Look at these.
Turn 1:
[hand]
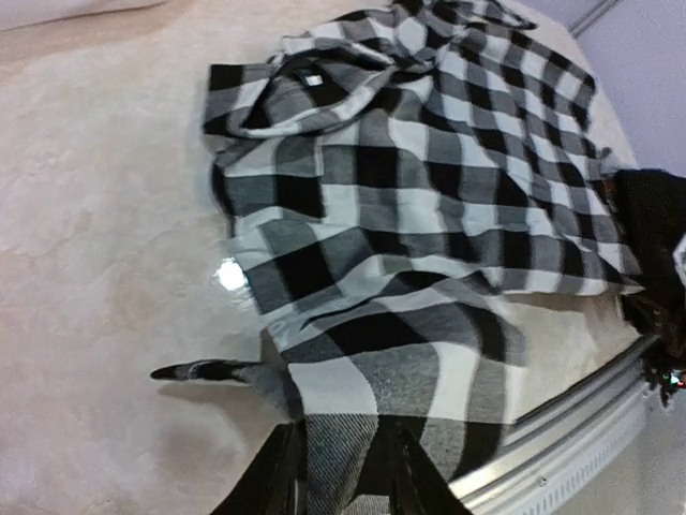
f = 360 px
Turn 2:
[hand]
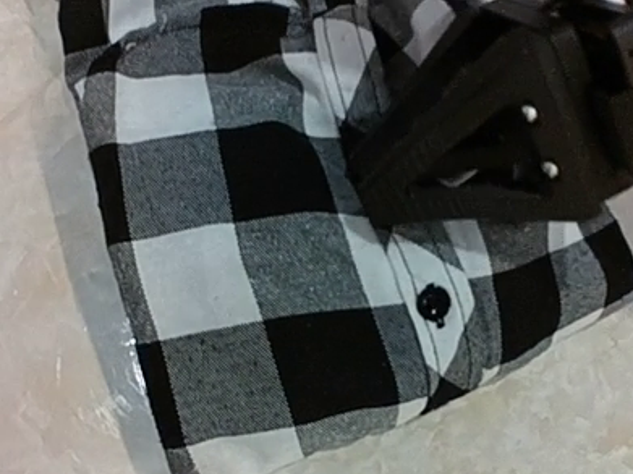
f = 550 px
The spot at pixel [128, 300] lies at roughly 197 millimetres from the camera.
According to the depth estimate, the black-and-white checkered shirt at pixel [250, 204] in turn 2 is 205 millimetres from the camera.
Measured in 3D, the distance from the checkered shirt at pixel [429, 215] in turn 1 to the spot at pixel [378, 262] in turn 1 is 71 millimetres.
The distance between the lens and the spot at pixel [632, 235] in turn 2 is 308 millimetres.
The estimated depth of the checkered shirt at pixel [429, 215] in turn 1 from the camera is 315 millimetres.
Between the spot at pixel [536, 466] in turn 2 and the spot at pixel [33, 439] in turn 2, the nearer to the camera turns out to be the spot at pixel [33, 439] in turn 2.
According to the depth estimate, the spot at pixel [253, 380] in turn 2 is 188 millimetres from the camera.
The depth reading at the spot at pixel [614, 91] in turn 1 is 649 millimetres.
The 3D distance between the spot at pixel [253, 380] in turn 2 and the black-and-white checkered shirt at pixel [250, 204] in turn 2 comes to 65 millimetres.
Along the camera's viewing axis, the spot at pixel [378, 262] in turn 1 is 282 millimetres out.
